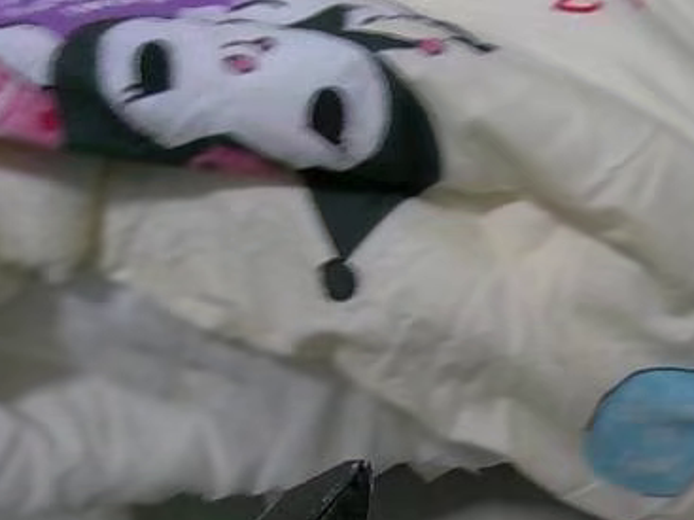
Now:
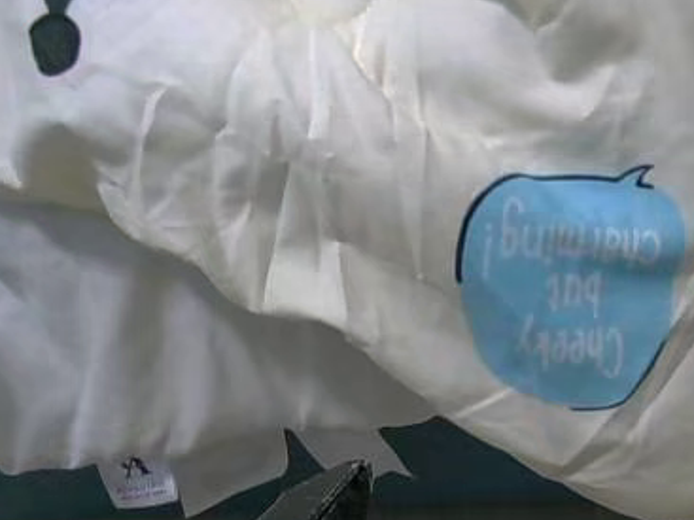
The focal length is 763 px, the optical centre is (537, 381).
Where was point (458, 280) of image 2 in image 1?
[587, 430]
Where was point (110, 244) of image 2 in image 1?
[326, 369]
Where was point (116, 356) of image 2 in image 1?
[311, 430]
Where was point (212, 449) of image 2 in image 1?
hidden
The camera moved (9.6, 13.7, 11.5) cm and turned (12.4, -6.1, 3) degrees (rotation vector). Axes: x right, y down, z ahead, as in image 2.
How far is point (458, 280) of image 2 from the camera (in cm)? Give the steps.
Match in image 1: (587, 430)
Lens distortion: small
Without the rotation = (587, 430) rotated by (-12.4, 6.1, -3) degrees = (680, 598)
Shift in y = 598 - 280 = 318 px
Pixels from centre = 598 - 381 = 217 px
Depth = (focal length · move down - pixels from centre · move ahead) / shift = (763 · 13.7 - 217 · 11.5) / 318 = (10453.1 - 2495.5) / 318 = 7957.6 / 318 = 25.0 cm
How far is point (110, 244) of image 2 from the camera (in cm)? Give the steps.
Match in image 1: (326, 369)
Lens distortion: small
Without the rotation = (326, 369) rotated by (-12.4, 6.1, -3) degrees = (412, 544)
Shift in x = 412 - 110 = 302 px
Pixels from centre = 412 - 537 = -125 px
Depth = (focal length · move right - pixels from centre · move ahead) / shift = (763 · 9.6 - (-125) · 11.5) / 302 = (7324.8 - (-1437.5)) / 302 = 8762.3 / 302 = 29.0 cm
